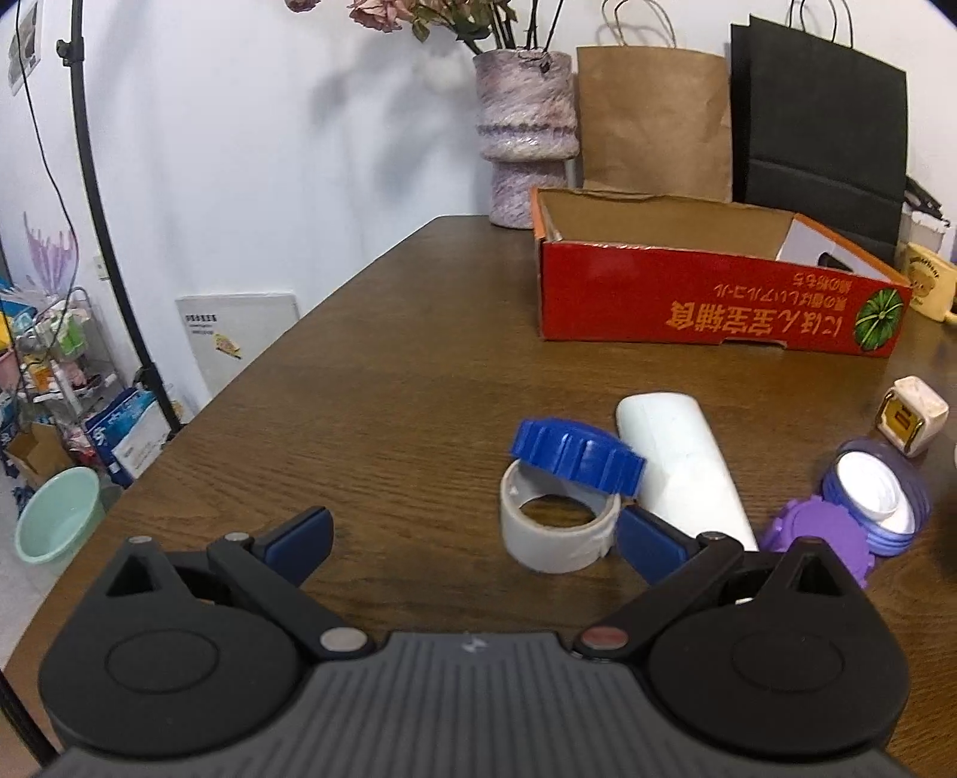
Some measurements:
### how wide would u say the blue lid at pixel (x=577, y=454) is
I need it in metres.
roughly 0.021 m

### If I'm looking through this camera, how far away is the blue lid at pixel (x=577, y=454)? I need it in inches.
roughly 5.9 in

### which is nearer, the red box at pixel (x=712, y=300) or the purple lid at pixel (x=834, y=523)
the purple lid

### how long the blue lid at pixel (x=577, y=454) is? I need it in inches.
roughly 2.0 in

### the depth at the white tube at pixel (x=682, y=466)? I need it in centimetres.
roughly 17.2 cm

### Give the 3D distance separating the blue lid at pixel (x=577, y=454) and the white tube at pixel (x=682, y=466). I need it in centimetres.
roughly 5.7 cm

